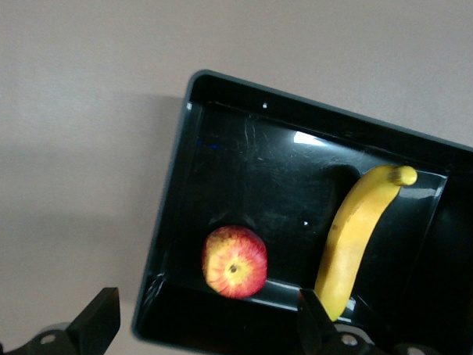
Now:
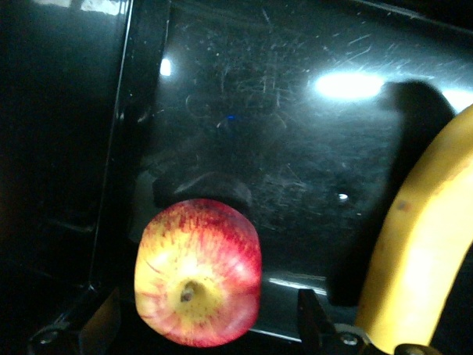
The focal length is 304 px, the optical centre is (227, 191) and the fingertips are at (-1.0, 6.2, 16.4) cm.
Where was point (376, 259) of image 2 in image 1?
[323, 255]
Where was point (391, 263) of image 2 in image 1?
[330, 256]
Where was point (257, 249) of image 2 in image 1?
[265, 248]
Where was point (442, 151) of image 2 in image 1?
[350, 200]
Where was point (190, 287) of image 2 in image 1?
[235, 265]
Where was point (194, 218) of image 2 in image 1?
[235, 233]
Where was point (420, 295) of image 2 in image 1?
[343, 271]
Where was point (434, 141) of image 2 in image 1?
[348, 194]
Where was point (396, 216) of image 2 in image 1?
[332, 232]
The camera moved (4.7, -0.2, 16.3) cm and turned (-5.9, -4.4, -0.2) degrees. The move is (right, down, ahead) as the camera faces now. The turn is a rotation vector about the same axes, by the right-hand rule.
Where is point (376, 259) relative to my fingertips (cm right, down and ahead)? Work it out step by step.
Match in image 1: (323, 255)
Lens distortion: small
Corrected for the turn = (323, 255) rotated by (5.9, 4.4, 0.2) degrees = (347, 225)
Parallax in y = 225 - 259 = -34 px
Pixels from centre = 225 - 191 = 34 px
Depth = (focal length × move down - pixels from centre × move ahead) / parallax = (304 × (-0.2) - 34 × 16.3) / (-34) = (-60.8 - 554.2) / (-34) = -615 / (-34) = 18.1 cm
Right of the camera = (x - centre x) × depth / focal length = (376 - 227) × 18.1 / 304 = 8.9 cm
Down from the camera = (y - centre y) × depth / focal length = (259 - 191) × 18.1 / 304 = 4.0 cm
From the fingertips = (right, down, depth) - fingertips = (8.9, 4.0, 18.1) - (-1.0, 6.2, 16.4) = (9.9, -2.2, 1.7) cm
Would closing now pinch that exact spot? no
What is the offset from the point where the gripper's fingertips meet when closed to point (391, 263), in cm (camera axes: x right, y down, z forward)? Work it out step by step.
Match in image 1: (330, 256)
Lens distortion: small
Corrected for the turn = (330, 256) rotated by (5.9, 4.4, 0.2) degrees = (355, 226)
Parallax in y = 226 - 263 = -37 px
Pixels from centre = 226 - 191 = 35 px
Depth = (focal length × move down - pixels from centre × move ahead) / parallax = (304 × (-0.2) - 35 × 16.3) / (-37) = (-60.8 - 570.5) / (-37) = -631.3 / (-37) = 17.1 cm
Right of the camera = (x - centre x) × depth / focal length = (391 - 227) × 17.1 / 304 = 9.2 cm
Down from the camera = (y - centre y) × depth / focal length = (263 - 191) × 17.1 / 304 = 4.0 cm
From the fingertips = (right, down, depth) - fingertips = (9.2, 4.0, 17.1) - (-1.0, 6.2, 16.4) = (10.2, -2.2, 0.7) cm
Would closing now pinch that exact spot? no
